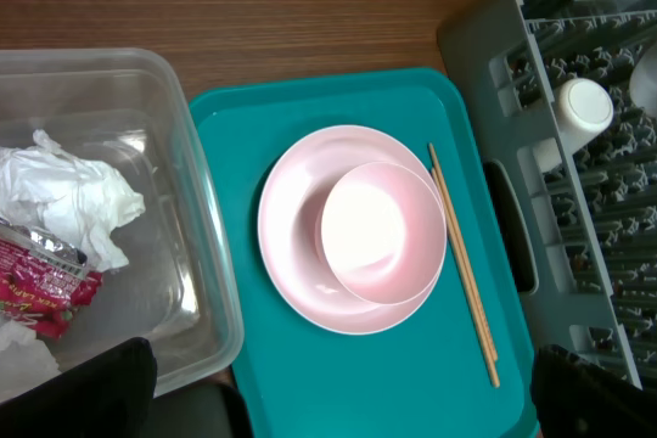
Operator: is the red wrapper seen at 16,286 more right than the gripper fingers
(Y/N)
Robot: N
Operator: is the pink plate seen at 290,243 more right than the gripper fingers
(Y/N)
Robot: N
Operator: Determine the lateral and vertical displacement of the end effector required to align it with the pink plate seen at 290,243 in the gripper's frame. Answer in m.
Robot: left: 0.047 m, down: 0.095 m
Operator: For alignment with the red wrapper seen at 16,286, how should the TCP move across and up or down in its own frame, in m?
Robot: left: 0.189 m, down: 0.062 m
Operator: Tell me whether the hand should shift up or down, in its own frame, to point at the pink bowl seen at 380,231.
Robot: down
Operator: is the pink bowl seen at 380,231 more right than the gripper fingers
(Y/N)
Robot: Y
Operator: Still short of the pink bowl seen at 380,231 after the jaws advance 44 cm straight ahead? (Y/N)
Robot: N
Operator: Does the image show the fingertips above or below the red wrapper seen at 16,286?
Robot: below
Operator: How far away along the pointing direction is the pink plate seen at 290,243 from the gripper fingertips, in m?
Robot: 0.224 m
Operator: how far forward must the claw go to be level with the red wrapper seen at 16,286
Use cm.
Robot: 11.4 cm
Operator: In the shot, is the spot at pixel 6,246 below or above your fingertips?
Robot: above
